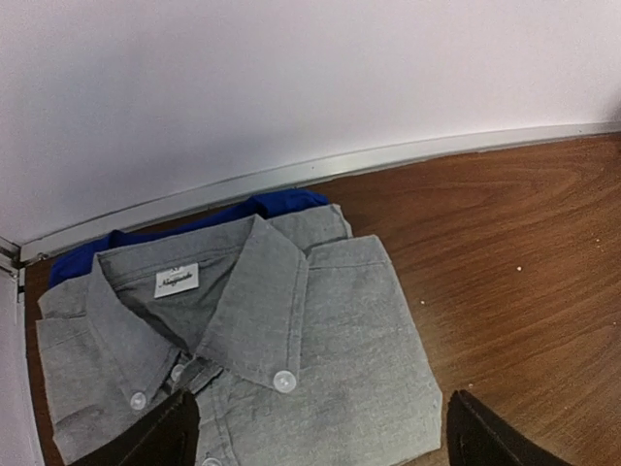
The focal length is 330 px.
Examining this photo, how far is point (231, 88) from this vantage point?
21.2cm

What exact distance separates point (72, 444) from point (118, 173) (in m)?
0.22

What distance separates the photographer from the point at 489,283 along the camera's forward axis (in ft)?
0.88

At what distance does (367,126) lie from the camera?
0.964 ft

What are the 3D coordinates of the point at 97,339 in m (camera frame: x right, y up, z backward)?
(-0.152, -0.066, -0.183)

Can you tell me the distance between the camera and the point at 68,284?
0.21 m

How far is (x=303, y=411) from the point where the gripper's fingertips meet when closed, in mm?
92

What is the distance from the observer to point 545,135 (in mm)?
347

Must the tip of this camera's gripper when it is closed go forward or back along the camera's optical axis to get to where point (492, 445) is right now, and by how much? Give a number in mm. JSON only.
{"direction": "back", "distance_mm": 31}

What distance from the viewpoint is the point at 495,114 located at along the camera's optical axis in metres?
0.32

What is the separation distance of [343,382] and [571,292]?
26.6cm

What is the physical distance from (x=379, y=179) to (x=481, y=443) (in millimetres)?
263

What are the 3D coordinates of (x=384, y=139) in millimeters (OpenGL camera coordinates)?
(67, 105, -317)

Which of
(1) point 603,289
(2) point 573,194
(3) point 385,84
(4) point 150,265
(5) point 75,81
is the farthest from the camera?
(2) point 573,194

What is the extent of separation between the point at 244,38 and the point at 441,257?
9.26 inches

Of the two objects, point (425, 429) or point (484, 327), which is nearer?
point (425, 429)

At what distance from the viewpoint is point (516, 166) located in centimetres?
32.3

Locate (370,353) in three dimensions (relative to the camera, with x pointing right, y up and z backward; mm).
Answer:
(32, -68, -192)

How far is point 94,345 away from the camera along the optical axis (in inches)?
7.13

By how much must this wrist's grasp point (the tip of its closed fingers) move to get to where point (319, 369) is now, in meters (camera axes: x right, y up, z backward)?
(-0.001, -0.023, -0.093)

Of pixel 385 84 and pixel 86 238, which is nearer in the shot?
pixel 385 84

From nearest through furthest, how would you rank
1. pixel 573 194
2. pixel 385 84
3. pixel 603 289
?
pixel 385 84 → pixel 603 289 → pixel 573 194

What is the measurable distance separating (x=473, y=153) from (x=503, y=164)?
0.04 m

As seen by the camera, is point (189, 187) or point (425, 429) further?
point (189, 187)

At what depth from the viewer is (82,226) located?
0.29 meters

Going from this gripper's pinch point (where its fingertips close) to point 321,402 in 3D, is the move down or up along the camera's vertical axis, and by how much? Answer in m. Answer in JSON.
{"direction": "down", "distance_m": 0.040}

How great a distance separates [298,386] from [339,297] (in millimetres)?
63
